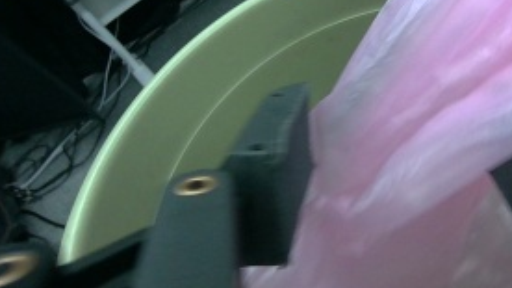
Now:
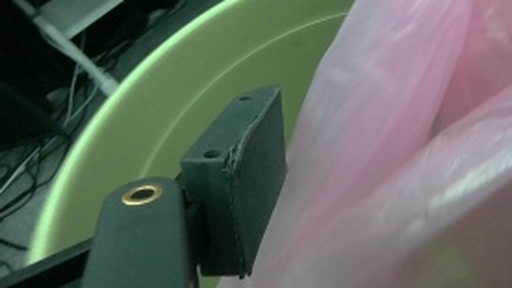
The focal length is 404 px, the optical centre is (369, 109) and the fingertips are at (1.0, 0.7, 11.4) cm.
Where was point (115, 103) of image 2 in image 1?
[151, 92]
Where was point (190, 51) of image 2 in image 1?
[221, 45]
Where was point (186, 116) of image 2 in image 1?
[218, 111]
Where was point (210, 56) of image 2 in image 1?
[242, 51]
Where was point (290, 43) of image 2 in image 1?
[322, 39]
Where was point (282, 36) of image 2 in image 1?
[315, 32]
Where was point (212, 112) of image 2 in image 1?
[244, 107]
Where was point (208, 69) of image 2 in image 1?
[240, 64]
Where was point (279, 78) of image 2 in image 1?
[309, 76]
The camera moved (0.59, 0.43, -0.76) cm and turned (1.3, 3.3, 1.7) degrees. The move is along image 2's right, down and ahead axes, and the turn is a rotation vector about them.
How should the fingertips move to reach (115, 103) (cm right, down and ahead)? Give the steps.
Same point in image 1: (151, 92)
Lens distortion: small
Without the rotation = (151, 92) rotated by (-1.3, -3.3, -1.7) degrees = (120, 108)
Parallax in x = 120 - 115 = 5 px, too small to triangulate
Depth by eye: about 17.9 cm
Right of the camera = (x - centre x) * depth / focal length = (115 - 369) * 17.9 / 404 = -11.3 cm
Down from the camera = (y - centre y) * depth / focal length = (103 - 109) * 17.9 / 404 = -0.3 cm
Offset = (right, down, depth) - fingertips = (-11.3, -0.3, 17.9) - (1.0, 0.7, 11.4) = (-12.3, -1.0, 6.5) cm
Between the fingers? no
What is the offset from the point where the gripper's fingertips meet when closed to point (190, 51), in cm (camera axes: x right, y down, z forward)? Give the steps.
Same point in image 1: (221, 45)
Lens distortion: small
Without the rotation = (221, 45) rotated by (-1.3, -3.3, -1.7) degrees = (193, 58)
Parallax in y = 58 - 51 = 7 px, too small to triangulate
Depth by eye: about 20.5 cm
Right of the camera = (x - centre x) * depth / focal length = (190 - 369) * 20.5 / 404 = -9.1 cm
Down from the camera = (y - centre y) * depth / focal length = (51 - 109) * 20.5 / 404 = -2.9 cm
Offset = (right, down, depth) - fingertips = (-9.1, -2.9, 20.5) - (1.0, 0.7, 11.4) = (-10.1, -3.6, 9.1) cm
Between the fingers? no
